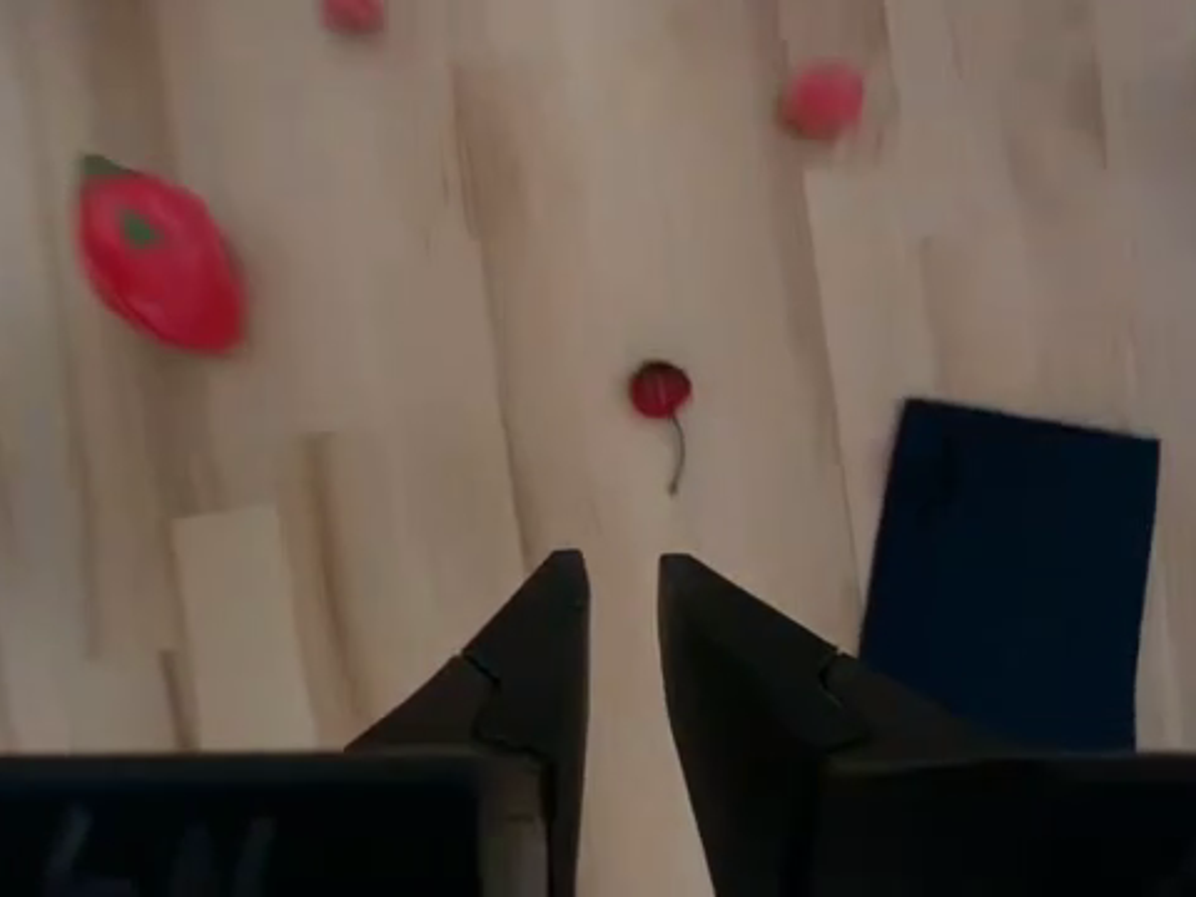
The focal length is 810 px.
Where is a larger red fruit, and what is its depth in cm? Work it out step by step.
Position in the image: (160, 255)
Edges: (137, 327), (184, 188)
Size in the image = sqrt((184 - 137)**2 + (327 - 188)**2) = 147 px
Actual size ~ 5.2 cm
Distance from the camera = focal length * actual size / size in the image = 810 * 5.2 / 147 = 28.7 cm
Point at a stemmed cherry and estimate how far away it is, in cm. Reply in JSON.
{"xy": [661, 389], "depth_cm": 31.5}
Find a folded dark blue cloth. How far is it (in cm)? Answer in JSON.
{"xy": [1010, 571], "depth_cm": 33.4}
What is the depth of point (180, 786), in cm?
3.5
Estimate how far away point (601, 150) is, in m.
0.33
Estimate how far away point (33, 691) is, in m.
0.31
